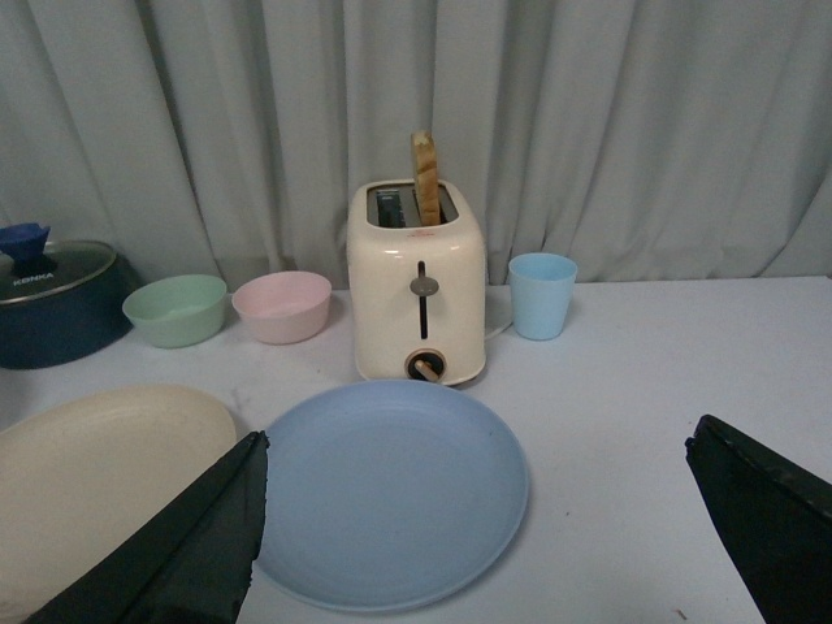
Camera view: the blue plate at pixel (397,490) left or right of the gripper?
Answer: Left.
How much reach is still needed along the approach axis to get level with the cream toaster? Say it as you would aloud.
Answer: Three hundred thirty-two millimetres.
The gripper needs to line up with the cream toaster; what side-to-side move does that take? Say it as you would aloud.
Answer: Left by eight millimetres.
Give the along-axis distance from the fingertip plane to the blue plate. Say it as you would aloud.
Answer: Two hundred fifteen millimetres.
